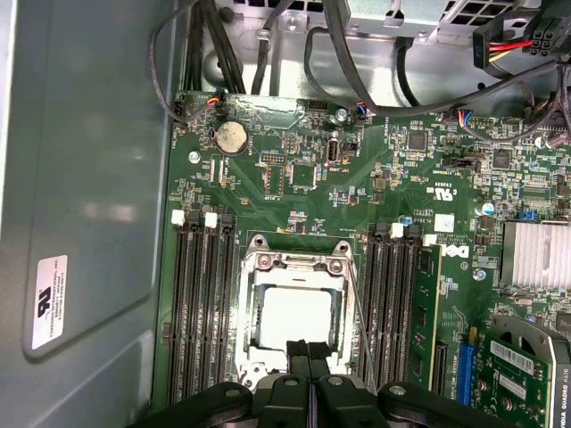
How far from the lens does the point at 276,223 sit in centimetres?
23.3

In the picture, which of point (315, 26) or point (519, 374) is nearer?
point (519, 374)

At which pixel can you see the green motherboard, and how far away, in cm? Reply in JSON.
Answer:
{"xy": [303, 170], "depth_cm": 23.3}

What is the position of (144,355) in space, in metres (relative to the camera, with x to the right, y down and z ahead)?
(-0.091, 0.088, 0.226)

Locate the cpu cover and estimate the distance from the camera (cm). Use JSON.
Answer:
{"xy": [247, 313], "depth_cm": 23.0}

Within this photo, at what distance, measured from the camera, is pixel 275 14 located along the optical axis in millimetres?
235

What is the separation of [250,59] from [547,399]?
0.262m

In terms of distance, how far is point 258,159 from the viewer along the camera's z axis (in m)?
0.233

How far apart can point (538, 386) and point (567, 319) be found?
9.9 centimetres

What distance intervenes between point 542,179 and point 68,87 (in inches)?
10.83

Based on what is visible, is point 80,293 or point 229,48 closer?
point 80,293

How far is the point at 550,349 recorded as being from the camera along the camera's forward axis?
0.549 feet

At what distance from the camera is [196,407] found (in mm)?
96

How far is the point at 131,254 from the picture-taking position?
7.48 inches

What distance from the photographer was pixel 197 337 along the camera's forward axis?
23.1 cm

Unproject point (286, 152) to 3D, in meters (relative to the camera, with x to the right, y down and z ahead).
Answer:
(0.001, -0.044, 0.233)

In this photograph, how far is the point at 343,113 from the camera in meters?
0.232

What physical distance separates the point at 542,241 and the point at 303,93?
0.186 meters

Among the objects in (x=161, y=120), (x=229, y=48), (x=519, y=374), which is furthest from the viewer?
(x=229, y=48)
